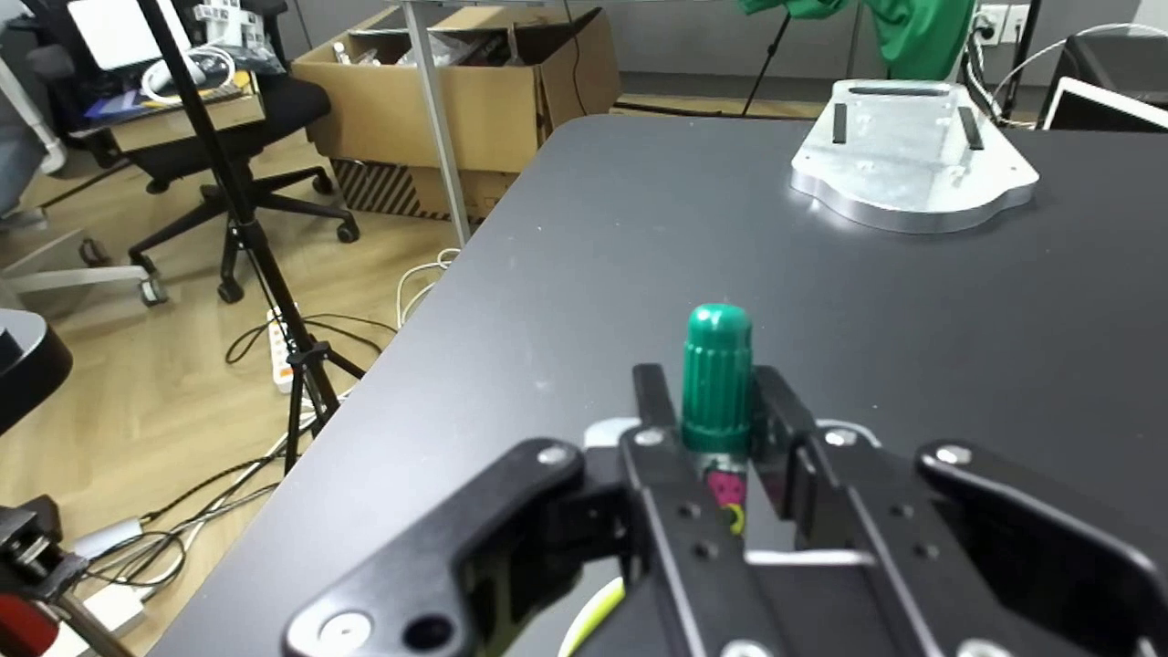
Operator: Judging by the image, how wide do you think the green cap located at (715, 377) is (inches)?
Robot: 0.6 inches
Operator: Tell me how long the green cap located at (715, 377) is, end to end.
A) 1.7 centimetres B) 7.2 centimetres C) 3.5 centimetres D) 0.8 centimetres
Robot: C)
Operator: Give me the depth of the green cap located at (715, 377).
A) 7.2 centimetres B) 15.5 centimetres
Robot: B)
